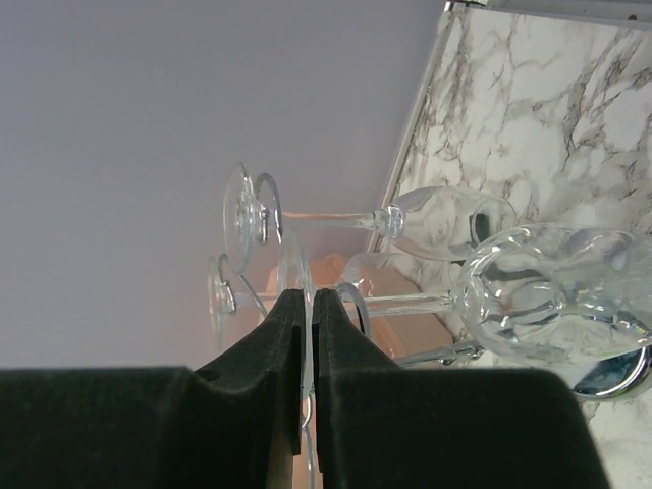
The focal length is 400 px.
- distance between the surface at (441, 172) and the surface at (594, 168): 8.2 inches
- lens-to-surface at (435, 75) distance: 22.6 inches
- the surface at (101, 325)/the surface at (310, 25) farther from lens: the surface at (101, 325)
